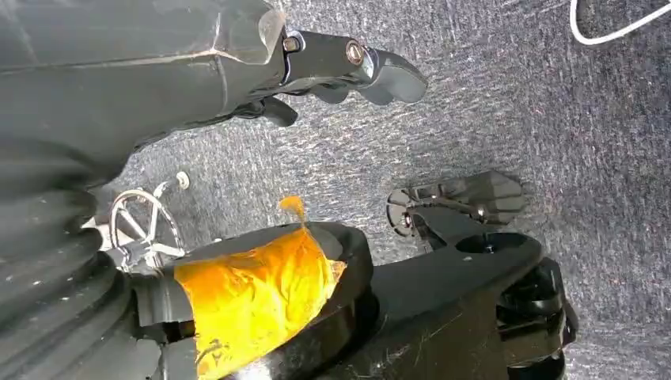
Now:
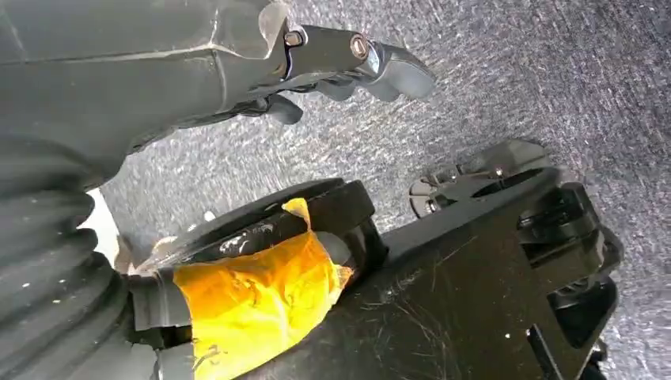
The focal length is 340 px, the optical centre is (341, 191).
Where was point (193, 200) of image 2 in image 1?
[167, 156]
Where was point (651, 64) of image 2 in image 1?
[635, 133]
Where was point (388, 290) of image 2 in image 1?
[378, 363]
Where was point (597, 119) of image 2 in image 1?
[576, 172]
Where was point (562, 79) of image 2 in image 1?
[555, 127]
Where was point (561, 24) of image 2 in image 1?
[567, 74]
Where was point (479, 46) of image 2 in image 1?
[486, 75]
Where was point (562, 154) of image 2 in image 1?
[537, 196]
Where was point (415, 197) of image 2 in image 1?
[393, 205]
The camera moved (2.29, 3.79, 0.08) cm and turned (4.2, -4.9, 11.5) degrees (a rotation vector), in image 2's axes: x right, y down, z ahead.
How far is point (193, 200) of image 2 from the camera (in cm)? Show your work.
Match in image 1: (167, 156)
Lens distortion: small
Without the rotation = (167, 156) rotated by (-4.2, 4.9, -11.5) degrees = (201, 213)
Parallax in y = 213 - 200 = 13 px
Pixels from centre = 213 - 191 = 22 px
Depth = (focal length * move down - pixels from centre * move ahead) / parallax = (340 * 3.79 - 22 * 0.08) / 13 = (1288.6 - 1.76) / 13 = 1286.84 / 13 = 99.0 cm
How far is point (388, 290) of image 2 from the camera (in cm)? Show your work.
Match in image 1: (378, 363)
Lens distortion: small
Without the rotation = (378, 363) rotated by (-4.2, 4.9, -11.5) degrees = (448, 384)
Parallax in y = 384 - 290 = 94 px
Pixels from centre = 384 - 191 = 193 px
Depth = (focal length * move down - pixels from centre * move ahead) / parallax = (340 * 3.79 - 193 * 0.08) / 94 = (1288.6 - 15.44) / 94 = 1273.16 / 94 = 13.5 cm
